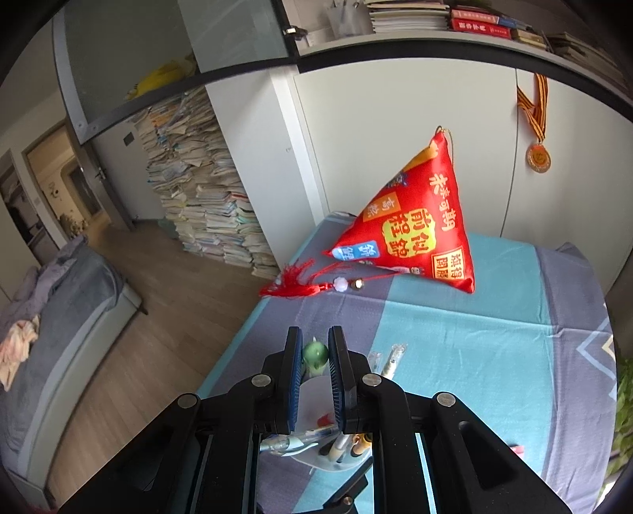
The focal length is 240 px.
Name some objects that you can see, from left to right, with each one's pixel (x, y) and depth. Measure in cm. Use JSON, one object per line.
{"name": "stack of papers", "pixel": [192, 172], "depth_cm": 96.0}
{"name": "pen", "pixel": [337, 449], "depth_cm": 14.4}
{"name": "red triangular fabric pouch", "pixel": [414, 224], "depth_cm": 26.0}

